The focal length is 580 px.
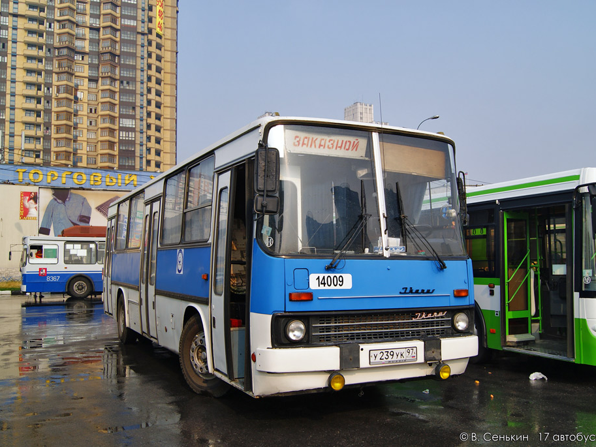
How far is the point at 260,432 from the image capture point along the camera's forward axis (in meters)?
5.53

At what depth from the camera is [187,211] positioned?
7.84 metres

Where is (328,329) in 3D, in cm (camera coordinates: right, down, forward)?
(28, 98, 537)

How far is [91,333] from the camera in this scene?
14.0m

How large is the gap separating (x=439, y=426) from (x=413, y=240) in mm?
1834

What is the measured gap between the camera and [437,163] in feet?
20.9

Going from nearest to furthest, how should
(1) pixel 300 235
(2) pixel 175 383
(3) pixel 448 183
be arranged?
(1) pixel 300 235 → (3) pixel 448 183 → (2) pixel 175 383

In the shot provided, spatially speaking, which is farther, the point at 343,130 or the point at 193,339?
the point at 193,339

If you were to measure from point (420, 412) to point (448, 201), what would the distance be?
2.28 meters

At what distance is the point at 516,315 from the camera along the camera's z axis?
29.6 ft

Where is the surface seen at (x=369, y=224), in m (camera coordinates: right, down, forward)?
(0.69, 0.01, 5.66)

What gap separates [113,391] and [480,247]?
5.92 metres

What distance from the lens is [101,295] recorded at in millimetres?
29090

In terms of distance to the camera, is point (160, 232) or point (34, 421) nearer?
point (34, 421)

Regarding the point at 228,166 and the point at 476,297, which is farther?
the point at 476,297

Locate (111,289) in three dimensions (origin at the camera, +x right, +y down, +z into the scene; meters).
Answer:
(-4.07, 1.44, 12.78)

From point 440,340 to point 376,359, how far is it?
0.76m

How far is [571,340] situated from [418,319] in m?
3.07

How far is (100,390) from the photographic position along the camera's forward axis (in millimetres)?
7634

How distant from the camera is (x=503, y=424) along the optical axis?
228 inches

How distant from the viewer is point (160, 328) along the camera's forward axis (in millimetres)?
8735

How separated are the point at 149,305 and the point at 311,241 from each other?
4.85m

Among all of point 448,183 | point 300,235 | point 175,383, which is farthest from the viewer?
point 175,383
